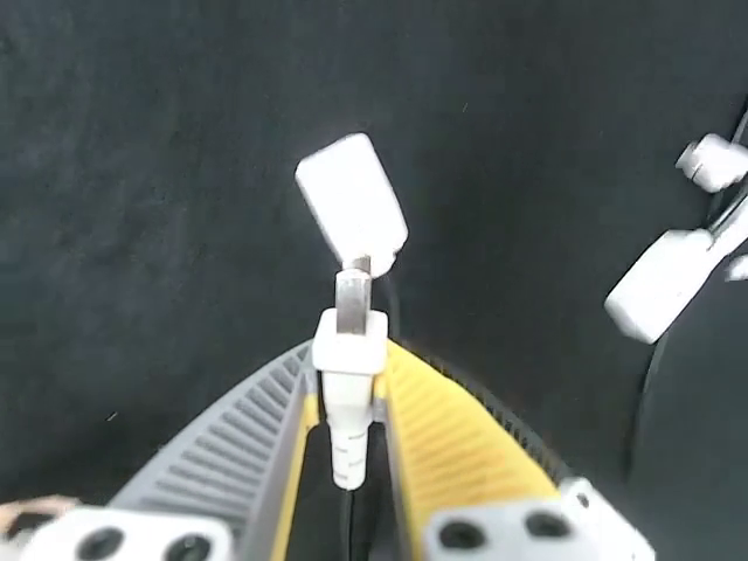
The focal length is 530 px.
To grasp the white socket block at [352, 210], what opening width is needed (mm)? To grasp the white socket block at [352, 210], the gripper must open about 36 mm.
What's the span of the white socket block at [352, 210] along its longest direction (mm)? The maximum extent of the white socket block at [352, 210] is roughly 61 mm.
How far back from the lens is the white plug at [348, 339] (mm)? The range from the camera to the white plug at [348, 339] is 120 mm.
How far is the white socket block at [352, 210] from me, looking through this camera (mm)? The estimated depth of the white socket block at [352, 210] from the camera is 228 mm.
